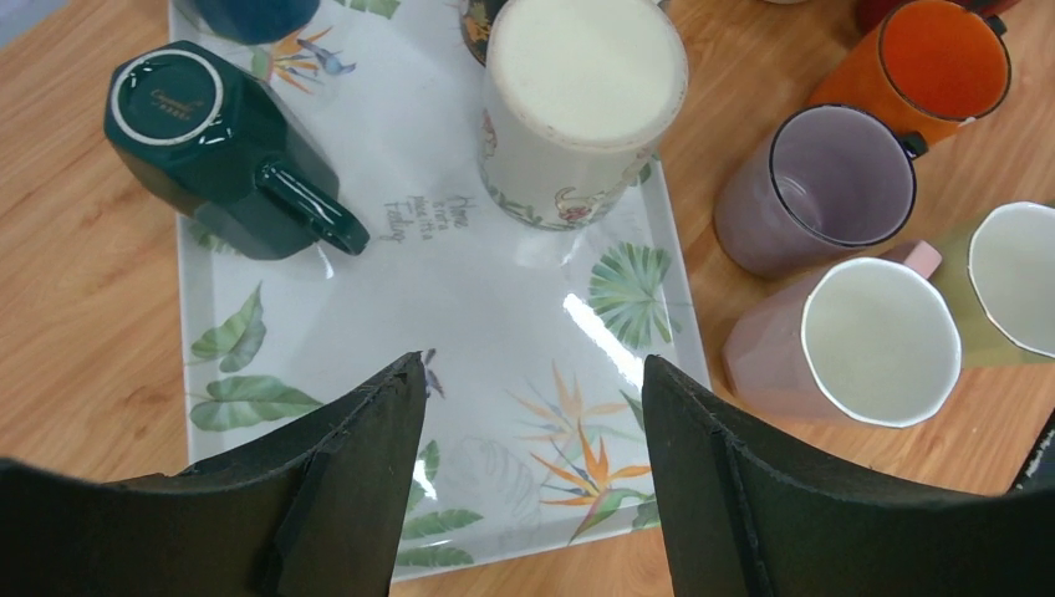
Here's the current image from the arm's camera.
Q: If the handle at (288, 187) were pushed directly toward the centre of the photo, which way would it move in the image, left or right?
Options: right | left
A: right
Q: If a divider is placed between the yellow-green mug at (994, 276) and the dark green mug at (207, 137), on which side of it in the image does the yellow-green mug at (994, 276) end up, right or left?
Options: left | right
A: right
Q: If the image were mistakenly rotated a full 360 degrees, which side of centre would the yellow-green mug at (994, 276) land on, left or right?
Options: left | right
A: right
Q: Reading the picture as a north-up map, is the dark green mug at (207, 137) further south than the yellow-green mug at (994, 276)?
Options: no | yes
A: no
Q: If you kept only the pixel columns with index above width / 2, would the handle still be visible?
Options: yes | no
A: no
